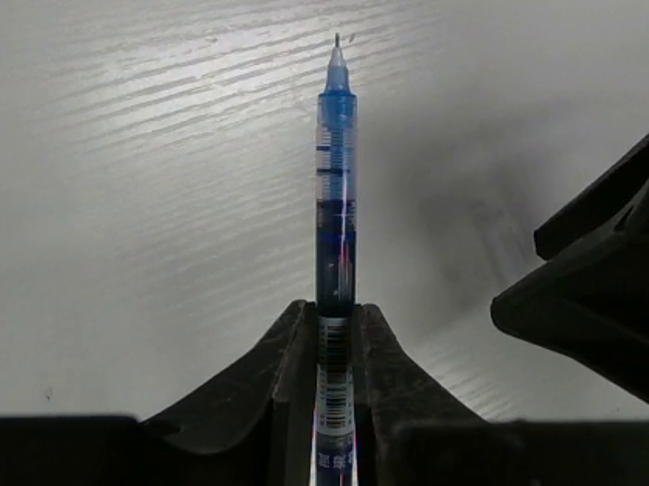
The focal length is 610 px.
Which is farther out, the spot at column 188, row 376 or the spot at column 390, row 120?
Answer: The spot at column 390, row 120.
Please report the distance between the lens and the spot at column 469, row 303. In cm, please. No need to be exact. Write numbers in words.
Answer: Twenty-three centimetres.
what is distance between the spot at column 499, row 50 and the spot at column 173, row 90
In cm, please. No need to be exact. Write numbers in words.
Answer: Thirteen centimetres.
